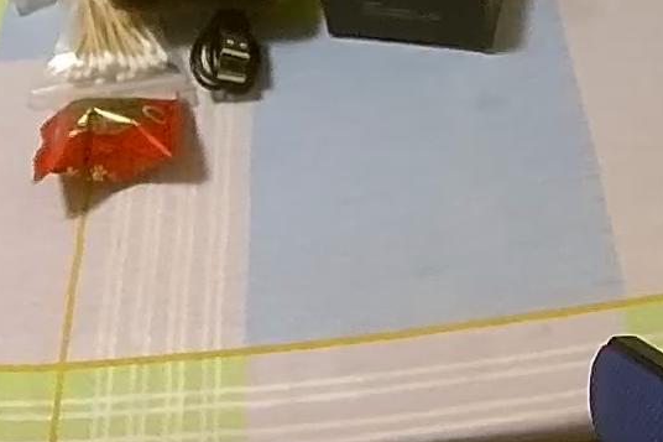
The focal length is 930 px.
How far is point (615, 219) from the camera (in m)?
0.355
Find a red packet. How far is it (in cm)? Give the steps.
Pixel: (113, 139)
Opposite edges: (39, 145), (184, 139)
Apparent span = √((184 - 39)² + (145 - 139)²) = 145 px
True span ≈ 6.7 cm
Depth = focal length · true span / apparent span = 930 · 6.7 / 145 = 43.0 cm
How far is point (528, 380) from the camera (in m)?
0.322
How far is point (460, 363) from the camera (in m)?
0.332
